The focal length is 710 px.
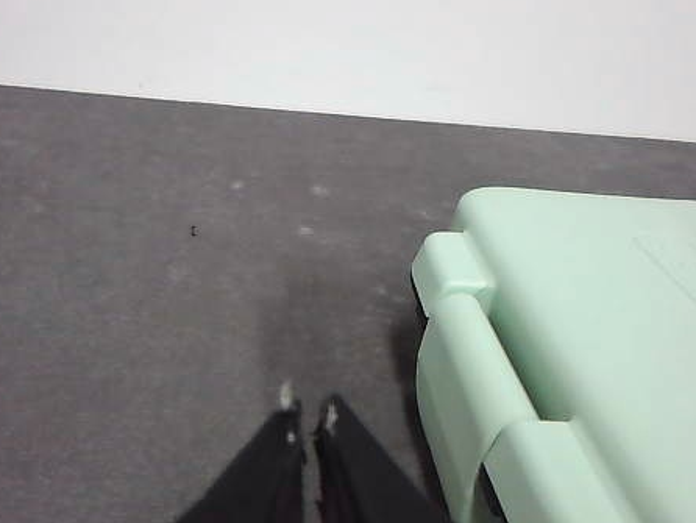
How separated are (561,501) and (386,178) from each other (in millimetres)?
411

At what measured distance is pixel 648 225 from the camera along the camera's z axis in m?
0.341

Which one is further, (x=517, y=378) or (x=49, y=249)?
(x=49, y=249)

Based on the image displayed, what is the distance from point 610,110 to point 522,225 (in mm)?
495

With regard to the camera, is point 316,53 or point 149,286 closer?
point 149,286

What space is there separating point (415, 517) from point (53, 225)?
409 millimetres

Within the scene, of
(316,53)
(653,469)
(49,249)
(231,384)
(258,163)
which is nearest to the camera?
(653,469)

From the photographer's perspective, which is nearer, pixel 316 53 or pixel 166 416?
pixel 166 416

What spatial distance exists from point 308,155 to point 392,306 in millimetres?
234

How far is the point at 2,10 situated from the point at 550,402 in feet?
1.988

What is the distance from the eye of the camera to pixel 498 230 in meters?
0.321

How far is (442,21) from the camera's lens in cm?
68.4

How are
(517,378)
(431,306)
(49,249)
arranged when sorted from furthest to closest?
(49,249) → (431,306) → (517,378)

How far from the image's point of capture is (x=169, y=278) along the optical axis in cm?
40.5

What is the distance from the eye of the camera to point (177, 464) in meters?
0.287

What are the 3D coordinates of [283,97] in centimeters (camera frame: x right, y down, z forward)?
(-6.5, -16.4, 70.3)

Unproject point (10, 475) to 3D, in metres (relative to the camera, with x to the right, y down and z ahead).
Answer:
(-0.130, 0.082, 0.270)

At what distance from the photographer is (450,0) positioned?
0.674m

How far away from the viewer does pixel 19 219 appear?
17.37 inches

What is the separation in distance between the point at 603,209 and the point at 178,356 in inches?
8.65

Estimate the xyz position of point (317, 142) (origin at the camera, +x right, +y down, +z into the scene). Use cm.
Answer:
(-2.7, -10.7, 63.6)

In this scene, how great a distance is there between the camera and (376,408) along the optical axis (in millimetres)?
335

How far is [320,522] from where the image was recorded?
274mm
